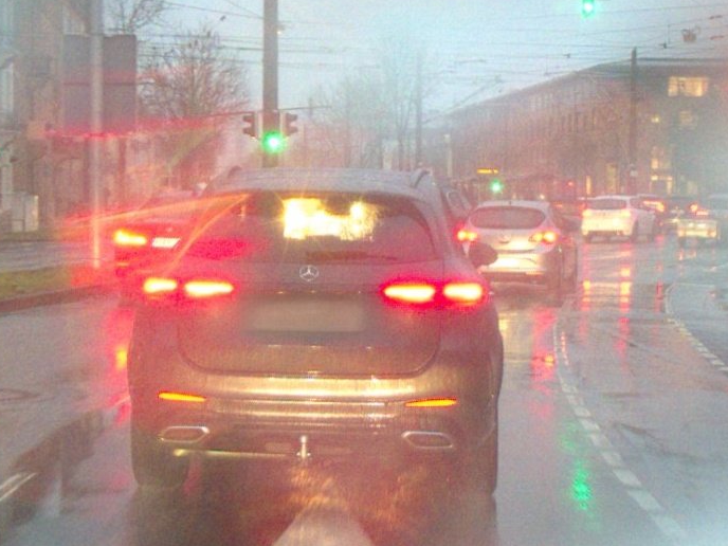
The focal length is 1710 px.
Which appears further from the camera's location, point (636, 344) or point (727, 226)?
point (727, 226)

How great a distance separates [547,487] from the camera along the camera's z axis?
7657 millimetres

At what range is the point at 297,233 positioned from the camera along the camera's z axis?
25.4 feet

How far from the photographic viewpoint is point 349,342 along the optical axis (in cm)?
768

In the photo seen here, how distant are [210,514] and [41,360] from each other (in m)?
0.99

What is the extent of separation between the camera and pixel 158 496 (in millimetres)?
7711

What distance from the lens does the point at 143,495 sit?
7.65 m

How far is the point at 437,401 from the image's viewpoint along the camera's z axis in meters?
7.67

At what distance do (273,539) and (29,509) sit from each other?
108 cm

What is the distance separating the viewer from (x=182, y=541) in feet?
25.0

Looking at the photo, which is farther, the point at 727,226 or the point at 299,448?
the point at 727,226

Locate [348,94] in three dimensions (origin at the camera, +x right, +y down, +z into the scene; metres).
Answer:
(-0.07, -0.76, 7.64)

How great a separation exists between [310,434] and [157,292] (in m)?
0.94

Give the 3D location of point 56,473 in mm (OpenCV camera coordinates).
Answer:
(-1345, 835, 7504)

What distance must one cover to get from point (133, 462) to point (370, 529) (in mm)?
1093

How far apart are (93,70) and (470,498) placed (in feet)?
70.0

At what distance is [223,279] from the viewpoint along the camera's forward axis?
25.2 ft

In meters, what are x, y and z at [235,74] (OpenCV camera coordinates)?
(-0.58, -0.85, 7.66)

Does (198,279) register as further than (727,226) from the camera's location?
No

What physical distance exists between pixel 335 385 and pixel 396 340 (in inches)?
13.2

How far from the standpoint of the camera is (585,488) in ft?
25.3
